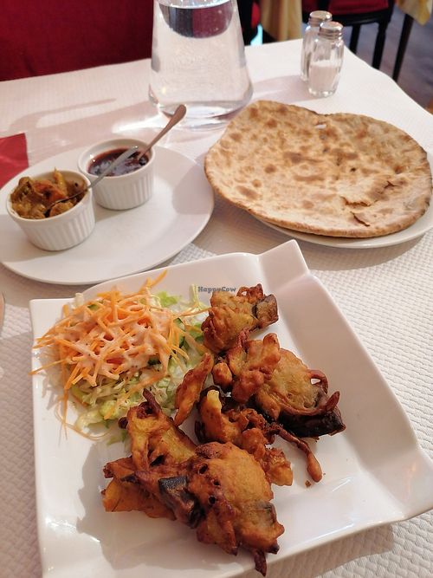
**Find which of the salt shaker at column 326, row 60 and the shredded carrot at column 117, row 343 lies farther from the camera.
[1] the salt shaker
[2] the shredded carrot**
1

**Estimate, in the real 3D scene, the distance from the metal spoon at column 97, row 178 to the salt shaker at column 326, row 60.
[1] 193 mm
[2] 332 mm**
2

**Range to the spot at pixel column 364, row 478?
[1] 269 mm
[2] 182 mm
[3] 124 mm
[4] 396 mm**
4

